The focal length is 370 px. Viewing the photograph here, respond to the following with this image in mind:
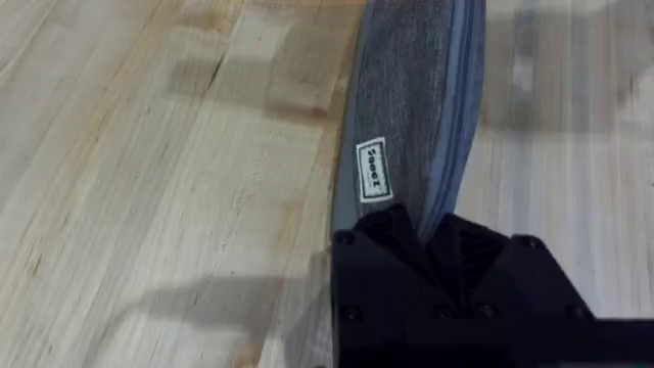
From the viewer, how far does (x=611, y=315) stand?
0.248 meters

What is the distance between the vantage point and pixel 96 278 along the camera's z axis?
0.742 feet

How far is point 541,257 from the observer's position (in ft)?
0.408

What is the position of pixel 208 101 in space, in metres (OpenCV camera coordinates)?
(-0.085, -0.063, 0.274)

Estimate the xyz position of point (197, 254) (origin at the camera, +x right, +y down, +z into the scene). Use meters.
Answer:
(-0.080, 0.042, 0.237)

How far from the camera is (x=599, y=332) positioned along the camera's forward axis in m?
0.092

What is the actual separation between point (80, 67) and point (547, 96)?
0.364m

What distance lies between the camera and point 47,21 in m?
0.284

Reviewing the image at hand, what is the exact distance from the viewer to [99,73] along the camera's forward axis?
0.898ft

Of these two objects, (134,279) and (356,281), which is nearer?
(356,281)

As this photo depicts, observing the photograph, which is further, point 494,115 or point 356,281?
point 494,115

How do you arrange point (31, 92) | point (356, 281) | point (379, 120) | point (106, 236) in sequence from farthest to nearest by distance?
point (31, 92)
point (106, 236)
point (379, 120)
point (356, 281)

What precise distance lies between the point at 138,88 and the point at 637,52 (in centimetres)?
42.1

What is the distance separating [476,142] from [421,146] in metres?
0.115

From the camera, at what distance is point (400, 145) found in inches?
7.96

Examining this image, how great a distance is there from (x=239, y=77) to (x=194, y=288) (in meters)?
0.157

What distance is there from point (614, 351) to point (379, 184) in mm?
135

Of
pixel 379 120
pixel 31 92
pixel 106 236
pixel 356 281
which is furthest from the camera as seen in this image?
pixel 31 92

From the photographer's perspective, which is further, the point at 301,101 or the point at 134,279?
the point at 301,101

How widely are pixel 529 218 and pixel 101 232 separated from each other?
0.951 ft

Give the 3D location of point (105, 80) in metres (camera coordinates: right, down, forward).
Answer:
(-0.160, -0.079, 0.272)

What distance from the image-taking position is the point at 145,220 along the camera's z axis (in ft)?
0.790

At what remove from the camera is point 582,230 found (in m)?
0.267
